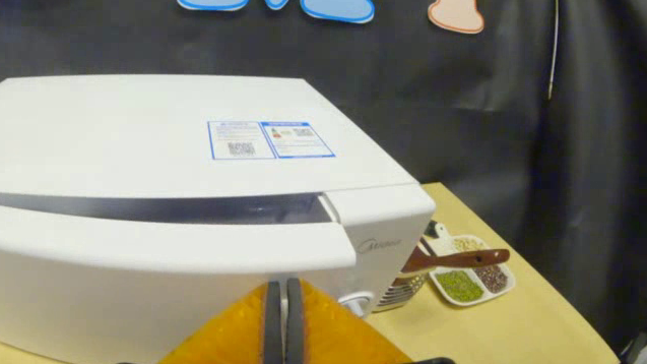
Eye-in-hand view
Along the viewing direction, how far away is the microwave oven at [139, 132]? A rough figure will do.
Looks like 8 inches.

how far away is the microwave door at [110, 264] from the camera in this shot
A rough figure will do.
Depth: 5 inches.

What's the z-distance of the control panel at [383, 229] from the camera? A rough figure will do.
Around 8 inches.

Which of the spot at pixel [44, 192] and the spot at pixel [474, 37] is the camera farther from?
the spot at pixel [474, 37]

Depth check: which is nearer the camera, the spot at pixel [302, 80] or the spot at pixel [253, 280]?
The nearer one is the spot at pixel [253, 280].

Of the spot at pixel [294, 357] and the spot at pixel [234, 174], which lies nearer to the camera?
The spot at pixel [294, 357].

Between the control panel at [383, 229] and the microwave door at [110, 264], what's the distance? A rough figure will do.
Around 6 inches.

